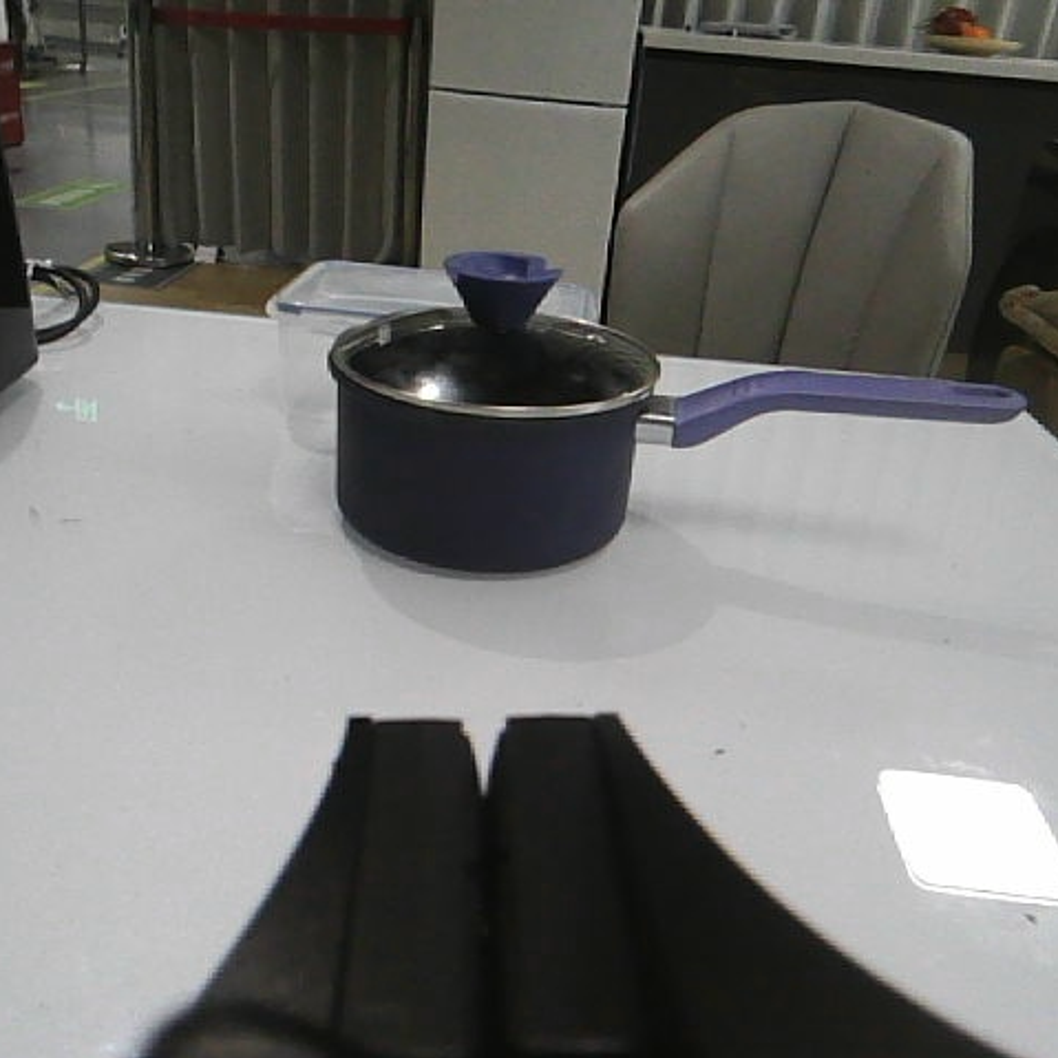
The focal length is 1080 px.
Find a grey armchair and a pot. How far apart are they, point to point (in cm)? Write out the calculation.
Grey armchair: pixel (802, 237), depth ≈ 154.5 cm
Pot: pixel (493, 420), depth ≈ 49.8 cm
Difference across the image ≈ 57.6 cm
Depth difference = 154.5 - 49.8 = 104.7 cm
Distance = √(difference across the image² + depth difference²) = √(57.6² + 104.7²) = 119.5 cm
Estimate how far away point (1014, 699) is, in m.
0.479
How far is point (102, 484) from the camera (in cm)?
60.9
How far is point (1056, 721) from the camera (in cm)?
46.6
